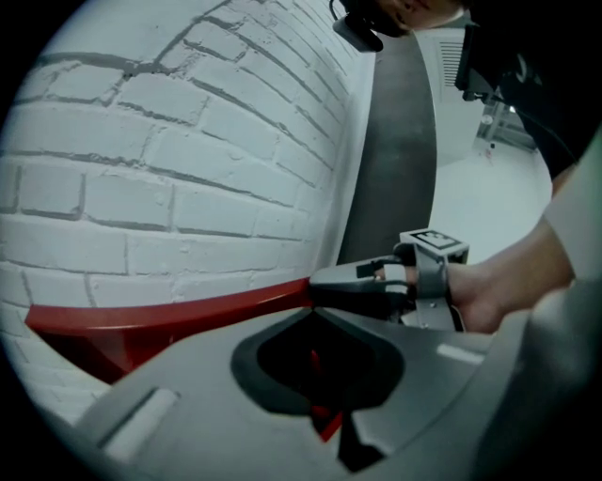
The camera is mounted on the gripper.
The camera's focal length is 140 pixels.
Query: Checking: how far is the surface at <239, 211> from my camera right now? No need to be exact.
Result: 8 inches
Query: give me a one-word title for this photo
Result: gripper
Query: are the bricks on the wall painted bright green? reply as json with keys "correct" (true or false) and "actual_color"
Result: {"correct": false, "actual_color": "white"}
Query: How far away does the surface at <285, 118> sit from the point where this was shot? No need to be exact.
Result: 8 inches
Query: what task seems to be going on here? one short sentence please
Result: someone seems to be using a hand-held gripper near a glossy red object.
Query: Report the depth value at the white brick wall at pixel <187, 141>. No need to be exact.
Result: 5 inches
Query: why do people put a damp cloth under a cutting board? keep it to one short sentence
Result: it keeps the board from sliding around while you chop.
